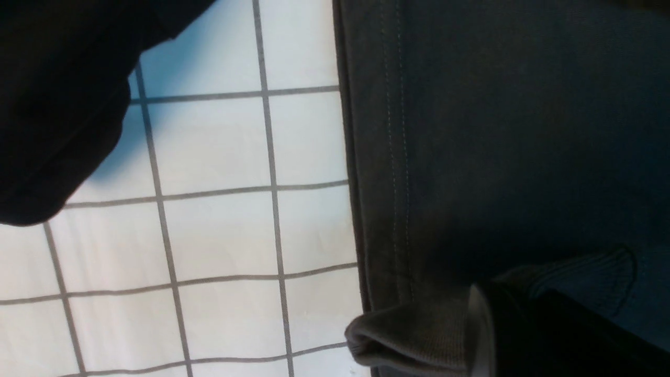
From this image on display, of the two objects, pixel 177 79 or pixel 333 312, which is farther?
pixel 333 312

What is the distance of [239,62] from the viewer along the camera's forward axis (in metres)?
0.188

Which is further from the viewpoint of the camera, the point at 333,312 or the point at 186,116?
the point at 333,312

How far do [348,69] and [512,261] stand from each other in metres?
0.106

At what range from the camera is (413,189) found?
0.193m

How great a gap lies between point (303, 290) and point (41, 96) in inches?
5.13

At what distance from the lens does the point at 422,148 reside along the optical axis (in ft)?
0.627

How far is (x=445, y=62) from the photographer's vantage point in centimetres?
18.6

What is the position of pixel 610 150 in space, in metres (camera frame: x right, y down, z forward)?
(0.114, -0.019, 0.199)

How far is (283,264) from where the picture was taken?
8.35 inches

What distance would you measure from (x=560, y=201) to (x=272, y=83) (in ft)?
0.427

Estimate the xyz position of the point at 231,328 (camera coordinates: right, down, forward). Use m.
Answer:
(-0.049, 0.061, 0.218)

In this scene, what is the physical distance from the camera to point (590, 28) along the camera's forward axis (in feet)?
0.615

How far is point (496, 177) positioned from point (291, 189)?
3.38 inches

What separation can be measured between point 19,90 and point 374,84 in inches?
4.59

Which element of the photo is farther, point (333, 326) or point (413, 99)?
point (333, 326)

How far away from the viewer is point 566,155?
0.647 ft

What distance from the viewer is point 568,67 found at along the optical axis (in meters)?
0.190

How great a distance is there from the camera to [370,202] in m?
0.196

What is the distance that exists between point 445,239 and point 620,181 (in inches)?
3.09

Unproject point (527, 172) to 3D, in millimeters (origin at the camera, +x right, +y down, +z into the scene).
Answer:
(79, -9, 197)
